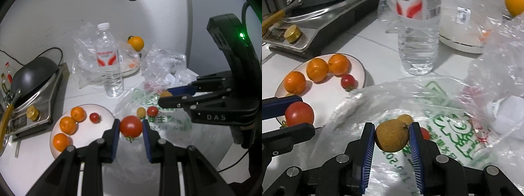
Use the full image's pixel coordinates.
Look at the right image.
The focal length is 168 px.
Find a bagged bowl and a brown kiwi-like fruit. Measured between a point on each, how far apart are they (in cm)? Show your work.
Bagged bowl: at (462, 33), depth ≈ 29.9 cm
Brown kiwi-like fruit: at (392, 135), depth ≈ 11.0 cm
Gap across the image ≈ 19.3 cm
Depth gap = 29.9 − 11.0 = 18.9 cm
Distance = √(gap across the image² + depth gap²) = √(19.3² + 18.9²) = 27.0 cm
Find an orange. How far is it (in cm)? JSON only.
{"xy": [520, 2], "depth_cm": 28.8}
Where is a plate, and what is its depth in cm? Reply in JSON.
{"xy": [361, 68], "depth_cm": 28.0}
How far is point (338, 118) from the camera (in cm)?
19.4
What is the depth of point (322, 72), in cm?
28.4
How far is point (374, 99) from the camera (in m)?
0.215
